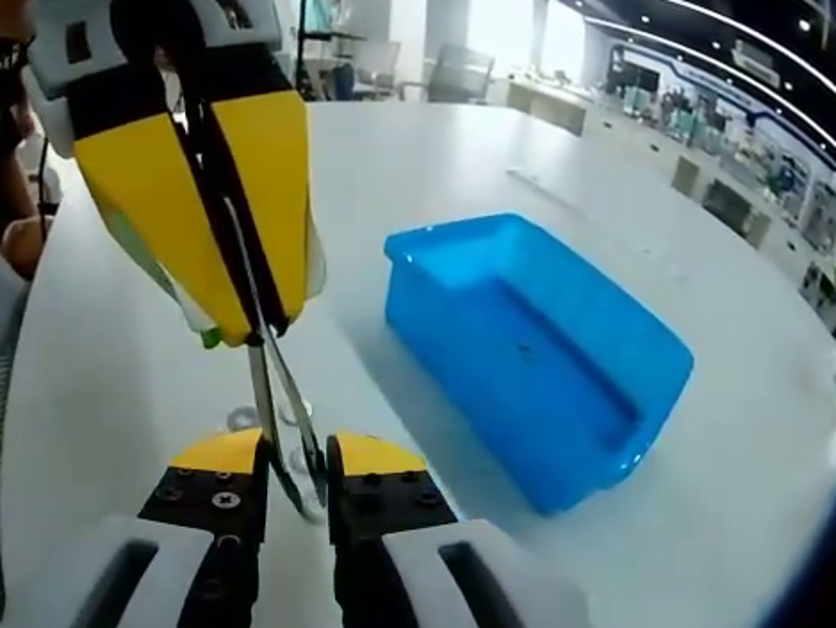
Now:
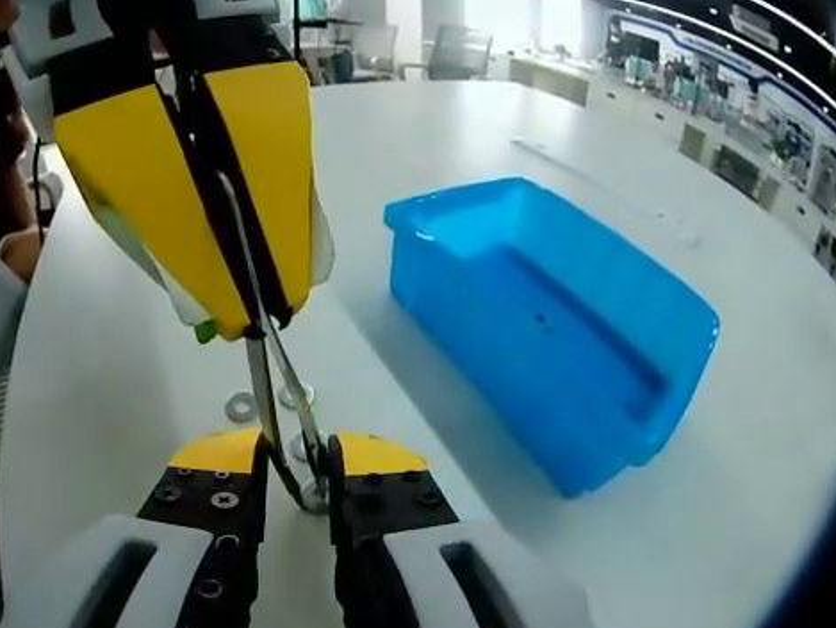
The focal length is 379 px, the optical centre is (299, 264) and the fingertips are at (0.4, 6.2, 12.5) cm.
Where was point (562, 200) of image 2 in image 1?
[551, 237]
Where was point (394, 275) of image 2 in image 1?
[390, 303]
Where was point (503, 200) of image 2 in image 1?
[496, 235]
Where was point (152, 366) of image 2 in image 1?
[149, 368]
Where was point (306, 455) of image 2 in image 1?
[305, 464]
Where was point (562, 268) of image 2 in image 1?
[547, 301]
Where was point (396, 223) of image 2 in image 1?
[395, 254]
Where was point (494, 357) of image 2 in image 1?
[480, 385]
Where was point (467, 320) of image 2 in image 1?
[457, 350]
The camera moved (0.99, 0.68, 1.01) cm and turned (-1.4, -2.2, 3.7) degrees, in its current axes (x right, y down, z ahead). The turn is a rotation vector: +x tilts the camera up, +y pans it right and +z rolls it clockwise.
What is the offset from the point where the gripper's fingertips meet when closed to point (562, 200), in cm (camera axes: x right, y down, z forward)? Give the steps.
Match in image 1: (551, 237)
Lens distortion: too large to triangulate
Estimated depth ≈ 19.3 cm
Right of the camera ≈ 16.4 cm
Down from the camera ≈ -4.0 cm
From the fingertips = (right, down, depth) − fingertips = (16.4, -4.0, 19.3) − (0.4, 6.2, 12.5) = (16.0, -10.2, 6.8) cm
Would the fingertips close on that exact spot? no
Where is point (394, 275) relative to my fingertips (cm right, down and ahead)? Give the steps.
Match in image 1: (390, 303)
Lens distortion: small
Without the rotation = (390, 303) rotated by (1.4, 2.2, -3.7) degrees = (407, 288)
Parallax in x = 407 − 394 = 13 px
Pixels from centre = 407 − 299 = 108 px
Depth = (focal length × move right − pixels from centre × move ahead) / parallax = (379 × 0.99 − 108 × 1.01) / 13 = (375.21 − 109.08) / 13 = 266.13 / 13 = 20.5 cm
Right of the camera ≈ 5.3 cm
Down from the camera ≈ 0.6 cm
From the fingertips = (right, down, depth) − fingertips = (5.3, 0.6, 20.5) − (0.4, 6.2, 12.5) = (4.9, -5.6, 8.0) cm
Would the fingertips close on that exact spot? no
